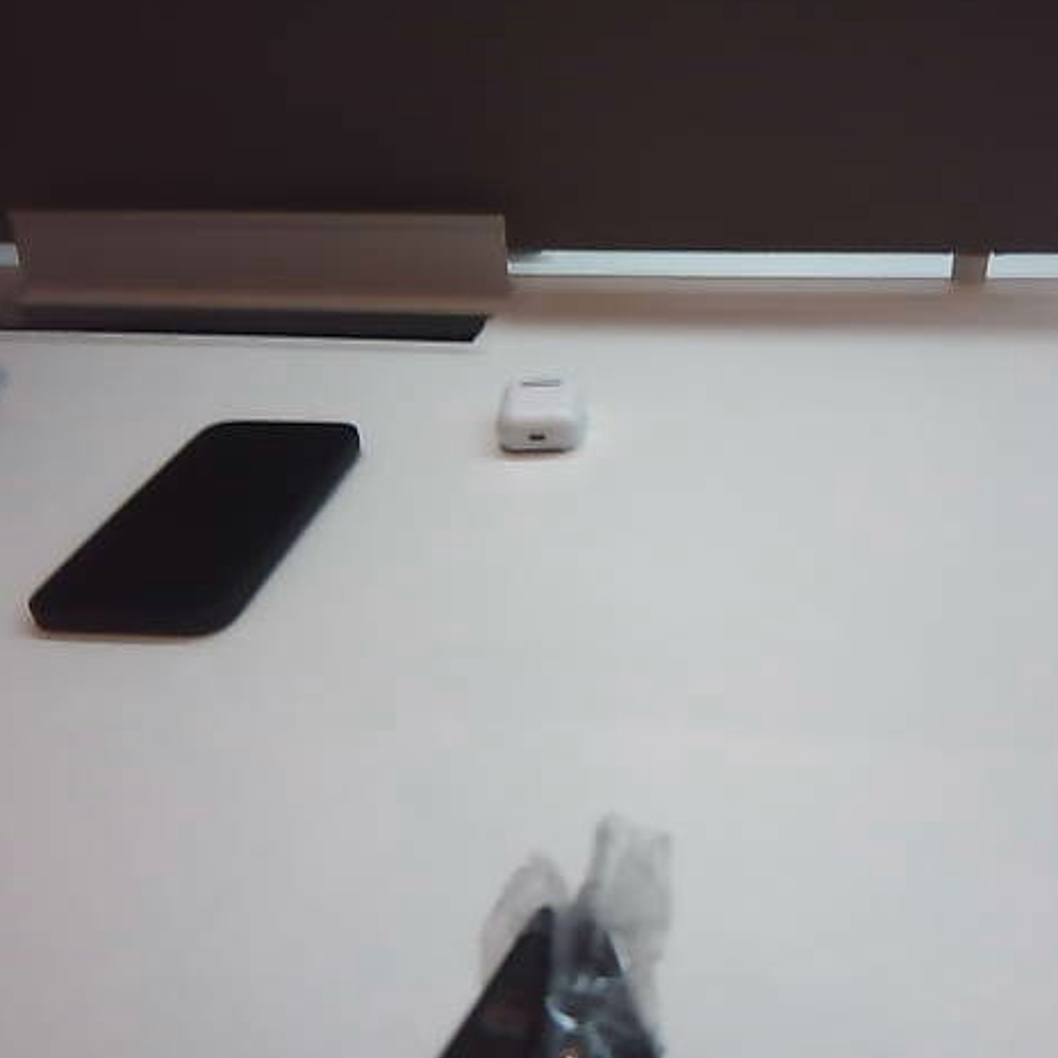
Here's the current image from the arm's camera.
To grasp the case at (540, 415), what opening width is needed? (Unit: mm)
approximately 43 millimetres
which one closer to camera, the case at (540, 415) or the phone at (203, 529)?
the phone
